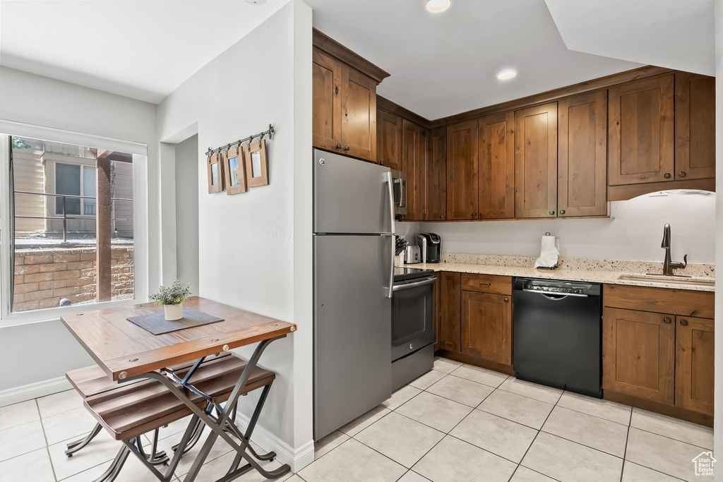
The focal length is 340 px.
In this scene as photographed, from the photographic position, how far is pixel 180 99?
119 inches

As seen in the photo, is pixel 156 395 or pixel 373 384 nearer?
pixel 156 395

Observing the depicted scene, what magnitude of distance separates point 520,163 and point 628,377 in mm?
1999

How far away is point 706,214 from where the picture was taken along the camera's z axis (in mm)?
2668

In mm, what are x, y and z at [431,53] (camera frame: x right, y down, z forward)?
(506, -1360, 2477)

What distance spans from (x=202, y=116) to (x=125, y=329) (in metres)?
1.73

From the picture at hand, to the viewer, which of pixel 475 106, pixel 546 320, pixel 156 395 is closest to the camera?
pixel 156 395

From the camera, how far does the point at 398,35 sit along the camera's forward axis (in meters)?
2.24

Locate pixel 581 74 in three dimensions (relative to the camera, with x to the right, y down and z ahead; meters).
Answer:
(1.81, -1.37, 2.80)

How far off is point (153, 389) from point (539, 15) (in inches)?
118

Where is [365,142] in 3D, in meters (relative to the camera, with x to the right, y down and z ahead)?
(0.03, -0.74, 2.57)

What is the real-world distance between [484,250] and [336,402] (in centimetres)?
249

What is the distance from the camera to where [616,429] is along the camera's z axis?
2.26 m

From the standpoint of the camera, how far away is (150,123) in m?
3.38

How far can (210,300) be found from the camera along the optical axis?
2.59 meters

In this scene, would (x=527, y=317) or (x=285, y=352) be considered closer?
(x=285, y=352)

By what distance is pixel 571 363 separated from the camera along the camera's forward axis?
108 inches

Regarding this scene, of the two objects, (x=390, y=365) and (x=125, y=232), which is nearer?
(x=390, y=365)

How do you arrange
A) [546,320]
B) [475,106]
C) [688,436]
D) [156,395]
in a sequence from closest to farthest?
1. [156,395]
2. [688,436]
3. [546,320]
4. [475,106]

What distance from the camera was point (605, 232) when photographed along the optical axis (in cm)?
312

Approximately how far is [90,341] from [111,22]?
190 cm

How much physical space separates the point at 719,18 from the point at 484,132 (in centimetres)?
225

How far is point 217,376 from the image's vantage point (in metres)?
1.95
